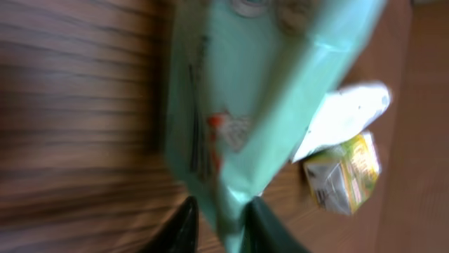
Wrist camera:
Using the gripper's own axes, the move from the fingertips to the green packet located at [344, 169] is 11.5 cm right, 5.5 cm down and 10.7 cm forward.
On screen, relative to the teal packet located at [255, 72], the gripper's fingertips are lower.
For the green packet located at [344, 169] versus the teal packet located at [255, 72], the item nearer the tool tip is the teal packet.
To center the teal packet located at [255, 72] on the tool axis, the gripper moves 1.4 cm right and 5.2 cm up.
